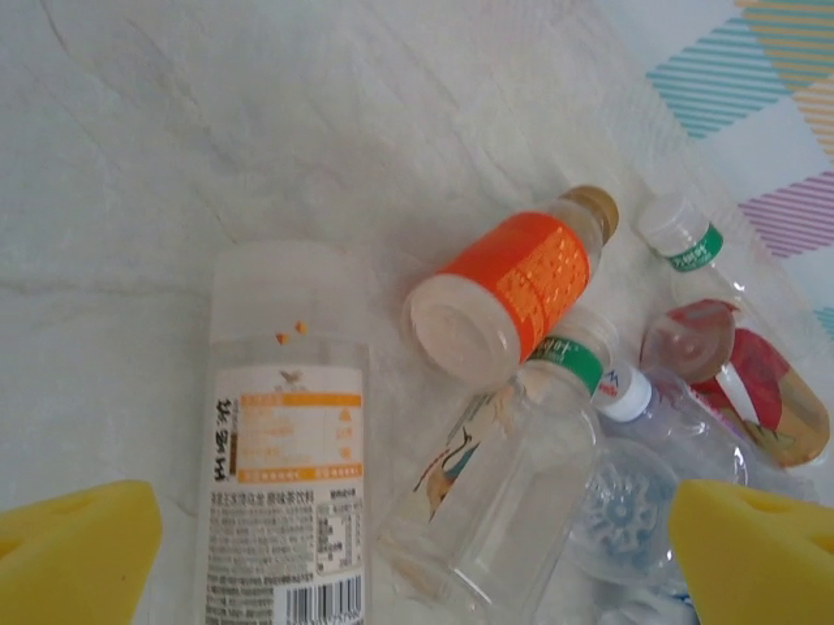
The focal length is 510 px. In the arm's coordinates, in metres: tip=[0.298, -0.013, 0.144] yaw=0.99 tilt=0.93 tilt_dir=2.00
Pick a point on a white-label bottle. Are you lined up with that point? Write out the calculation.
White-label bottle: pixel (284, 483)
Where the gripper would land if lowered vertically: (267, 493)
Gap right in the picture ≈ 0.004 m
Gap up in the picture ≈ 0.003 m
Picture right, in the arm's axes = (cos(yaw), sin(yaw)) = (cos(0.99), sin(0.99)) = (0.549, 0.836)
Picture up, in the arm's axes = (-sin(yaw), cos(yaw)) = (-0.836, 0.549)
Move = gap right × picture right + gap up × picture up = 0.004 × (0.549, 0.836) + 0.003 × (-0.836, 0.549) = (0.000, 0.005) m
Goal = tip + move = (0.298, -0.013) + (0.000, 0.005) = (0.298, -0.008) m
Length of the move = √(0.000² + 0.005²) = 0.005 m
Lined up (within 0.02 m)? 0.005 < 0.02, so yes
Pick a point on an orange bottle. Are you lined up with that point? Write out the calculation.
Orange bottle: pixel (514, 293)
Where the gripper would land if lowered vertically: (267, 493)
Gap right in the picture ≈ 0.095 m
Gap up in the picture ≈ 0.076 m
Picture right, in the arm's axes = (cos(yaw), sin(yaw)) = (cos(0.99), sin(0.99)) = (0.549, 0.836)
Picture up, in the arm's axes = (-sin(yaw), cos(yaw)) = (-0.836, 0.549)
Move = gap right × picture right + gap up × picture up = 0.095 × (0.549, 0.836) + 0.076 × (-0.836, 0.549) = (-0.011, 0.121) m
Goal = tip + move = (0.298, -0.013) + (-0.011, 0.121) = (0.287, 0.108) m
Length of the move = √((-0.011)² + 0.121²) = 0.121 m
Lined up (within 0.02 m)? 0.121 ≥ 0.02, so no
